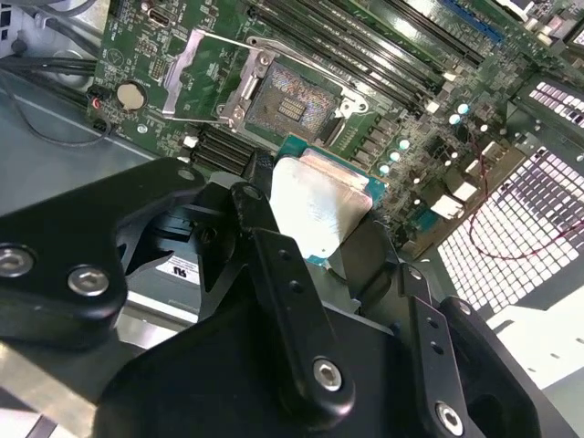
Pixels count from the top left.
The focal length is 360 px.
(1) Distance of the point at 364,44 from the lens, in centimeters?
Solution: 25.2 centimeters.
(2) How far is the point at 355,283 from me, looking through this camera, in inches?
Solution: 5.4 inches.
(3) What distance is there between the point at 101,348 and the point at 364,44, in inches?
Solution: 10.0 inches.
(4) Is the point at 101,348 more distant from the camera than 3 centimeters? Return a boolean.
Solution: True
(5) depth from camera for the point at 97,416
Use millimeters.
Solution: 52 millimeters.
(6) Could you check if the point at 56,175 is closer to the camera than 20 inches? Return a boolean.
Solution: True
